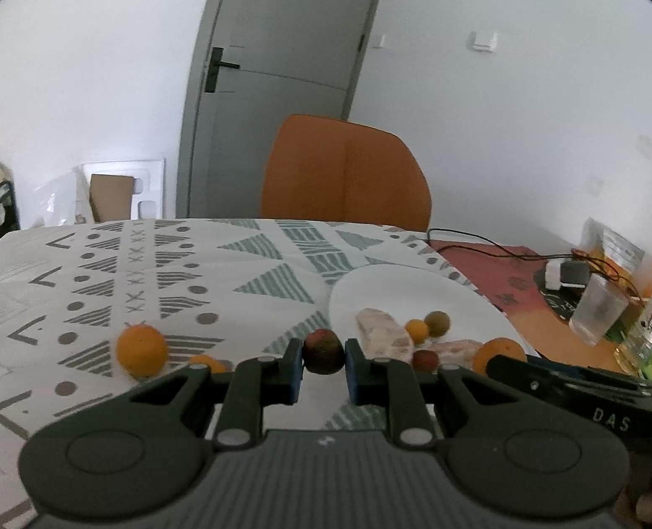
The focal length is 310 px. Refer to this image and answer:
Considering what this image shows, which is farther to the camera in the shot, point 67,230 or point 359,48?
point 359,48

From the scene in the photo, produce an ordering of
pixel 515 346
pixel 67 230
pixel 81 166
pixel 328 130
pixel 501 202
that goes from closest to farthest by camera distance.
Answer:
pixel 515 346 → pixel 67 230 → pixel 328 130 → pixel 501 202 → pixel 81 166

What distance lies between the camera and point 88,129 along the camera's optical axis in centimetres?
105.2

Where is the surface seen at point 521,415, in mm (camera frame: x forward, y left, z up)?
(57, -47, -36)

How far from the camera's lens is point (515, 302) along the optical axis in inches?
16.75

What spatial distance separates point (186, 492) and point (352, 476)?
0.030 m

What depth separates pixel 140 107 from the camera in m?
1.130

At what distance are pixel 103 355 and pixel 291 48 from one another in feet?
5.178

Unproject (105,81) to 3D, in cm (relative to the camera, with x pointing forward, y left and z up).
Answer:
(97.2, 101.3, 85.4)

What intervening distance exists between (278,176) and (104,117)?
1168 millimetres

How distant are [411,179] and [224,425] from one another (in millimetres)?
805

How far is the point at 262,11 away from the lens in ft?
3.601

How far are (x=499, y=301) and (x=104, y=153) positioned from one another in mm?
1632

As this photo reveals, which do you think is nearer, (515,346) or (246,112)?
(515,346)

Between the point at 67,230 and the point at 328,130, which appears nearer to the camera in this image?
the point at 67,230

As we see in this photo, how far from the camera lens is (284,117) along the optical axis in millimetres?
1457

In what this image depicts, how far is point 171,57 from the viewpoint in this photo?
1068 millimetres

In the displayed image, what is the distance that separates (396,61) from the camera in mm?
1203

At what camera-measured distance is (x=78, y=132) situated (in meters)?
1.028

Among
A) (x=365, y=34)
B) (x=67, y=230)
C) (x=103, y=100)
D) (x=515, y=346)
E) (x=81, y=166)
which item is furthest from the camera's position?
(x=365, y=34)

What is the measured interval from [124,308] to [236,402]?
212mm

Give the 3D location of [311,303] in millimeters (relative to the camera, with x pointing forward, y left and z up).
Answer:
(299, 14, -38)

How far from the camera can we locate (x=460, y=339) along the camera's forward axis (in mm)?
290
